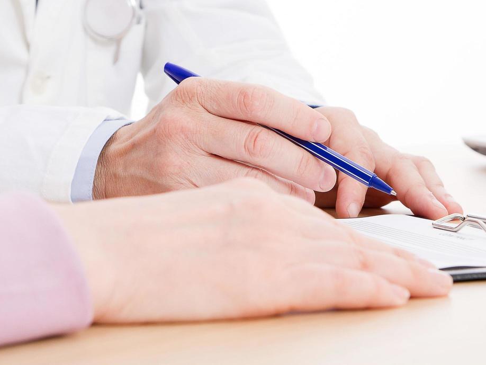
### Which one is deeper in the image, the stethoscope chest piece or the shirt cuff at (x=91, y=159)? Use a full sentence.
Depth comparison of the shirt cuff at (x=91, y=159) and the stethoscope chest piece: the farther is the stethoscope chest piece.

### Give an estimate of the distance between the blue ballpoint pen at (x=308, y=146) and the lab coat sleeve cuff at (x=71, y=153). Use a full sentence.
The blue ballpoint pen at (x=308, y=146) and the lab coat sleeve cuff at (x=71, y=153) are 13.0 centimetres apart.

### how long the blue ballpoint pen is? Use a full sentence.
End to end, the blue ballpoint pen spans about 14.1 centimetres.

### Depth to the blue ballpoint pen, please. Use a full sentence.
The distance between the lens and the blue ballpoint pen is 56.9 centimetres.

